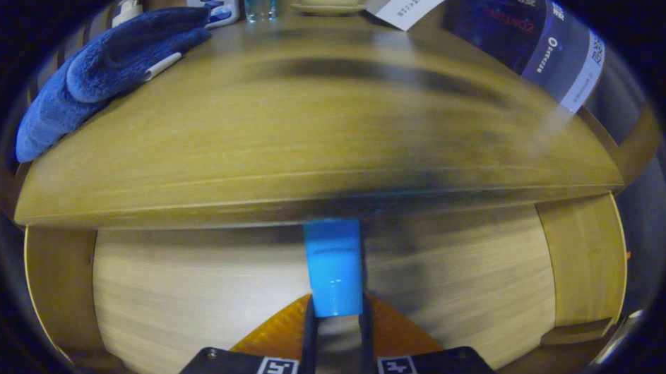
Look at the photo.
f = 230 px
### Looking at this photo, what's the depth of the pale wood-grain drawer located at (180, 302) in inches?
5.0 inches

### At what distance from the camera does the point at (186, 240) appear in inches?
6.1 inches

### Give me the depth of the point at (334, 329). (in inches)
5.0 inches

